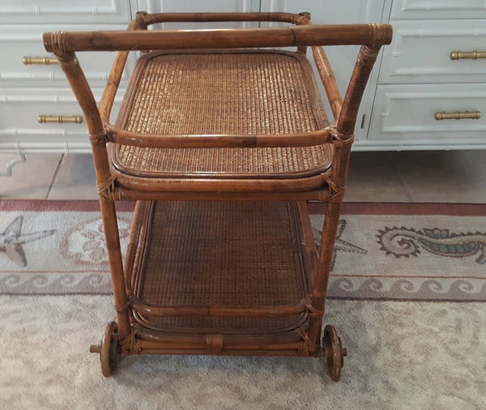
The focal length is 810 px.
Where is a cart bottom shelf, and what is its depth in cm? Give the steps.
Pixel: (220, 266)
Endpoints: (128, 271), (314, 256)
Span in the image = √((314 - 128)² + (271 - 256)²) = 187 px
Actual span ≈ 44.7 cm
Depth = focal length · actual span / span in the image = 810 · 44.7 / 187 = 193.6 cm
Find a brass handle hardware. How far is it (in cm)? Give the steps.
Pixel: (458, 115)
Endpoints: (434, 117), (480, 114)
Span in the image = √((480 - 434)² + (117 - 114)²) = 46 px
Actual span ≈ 12.5 cm
Depth = focal length · actual span / span in the image = 810 · 12.5 / 46 = 220.1 cm
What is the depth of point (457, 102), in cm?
218.2
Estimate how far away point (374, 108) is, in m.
2.191
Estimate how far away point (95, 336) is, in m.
1.875
